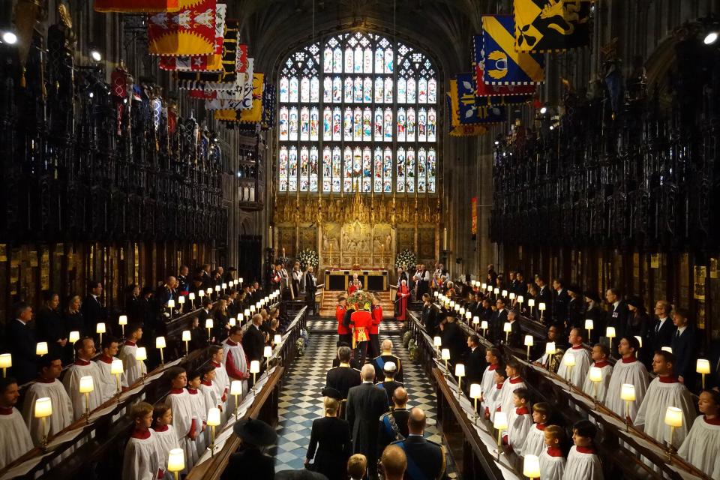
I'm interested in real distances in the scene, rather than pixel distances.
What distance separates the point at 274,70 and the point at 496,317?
26376 millimetres

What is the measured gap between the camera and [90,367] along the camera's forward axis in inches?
300

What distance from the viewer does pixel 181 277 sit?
17.2 meters

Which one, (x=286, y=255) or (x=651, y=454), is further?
(x=286, y=255)

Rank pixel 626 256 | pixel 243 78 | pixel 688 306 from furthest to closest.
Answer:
pixel 243 78, pixel 626 256, pixel 688 306

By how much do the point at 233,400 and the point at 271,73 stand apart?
2840cm

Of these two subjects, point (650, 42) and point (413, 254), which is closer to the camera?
point (650, 42)

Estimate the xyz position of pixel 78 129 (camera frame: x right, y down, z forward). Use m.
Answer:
(-5.90, -2.32, 11.70)

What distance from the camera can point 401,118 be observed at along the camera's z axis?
35.0 metres

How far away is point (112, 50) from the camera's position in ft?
52.9

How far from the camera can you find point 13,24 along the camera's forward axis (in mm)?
9984

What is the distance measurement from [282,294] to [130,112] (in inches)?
428

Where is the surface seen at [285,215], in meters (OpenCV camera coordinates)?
(-4.56, -1.49, 34.16)

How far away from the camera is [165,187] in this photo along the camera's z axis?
17.6 meters

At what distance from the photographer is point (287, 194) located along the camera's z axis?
34.4 metres

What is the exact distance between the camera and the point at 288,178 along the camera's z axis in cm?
3478

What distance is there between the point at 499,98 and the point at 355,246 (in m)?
18.3

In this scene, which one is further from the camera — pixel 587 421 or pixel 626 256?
pixel 626 256

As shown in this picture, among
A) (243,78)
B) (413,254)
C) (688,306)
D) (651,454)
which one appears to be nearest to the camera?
(651,454)

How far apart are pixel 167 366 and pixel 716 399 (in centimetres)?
789

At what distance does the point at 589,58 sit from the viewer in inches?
687

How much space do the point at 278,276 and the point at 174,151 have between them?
22.7 ft

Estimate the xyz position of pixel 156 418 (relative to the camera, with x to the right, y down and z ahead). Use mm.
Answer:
(-2122, 1864, 5820)
